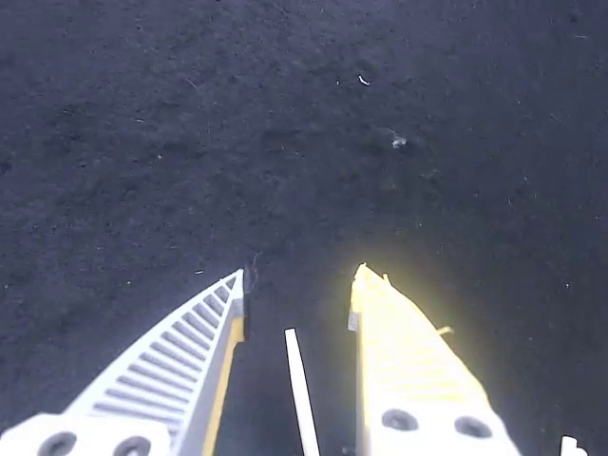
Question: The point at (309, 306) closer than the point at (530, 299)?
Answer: Yes.

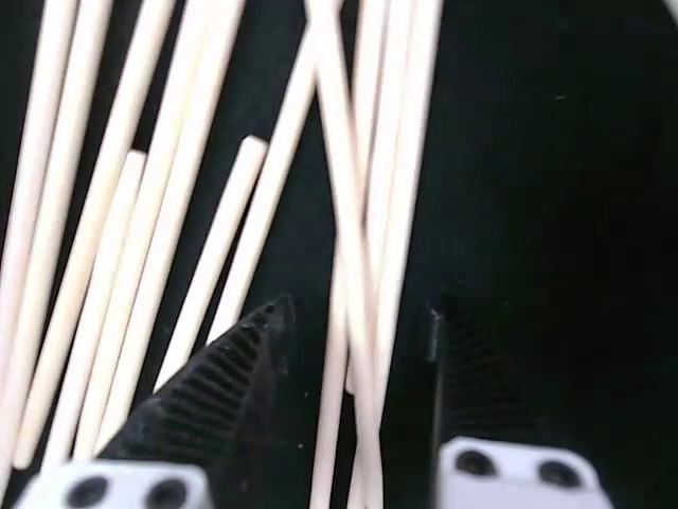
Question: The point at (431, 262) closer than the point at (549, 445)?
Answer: No.

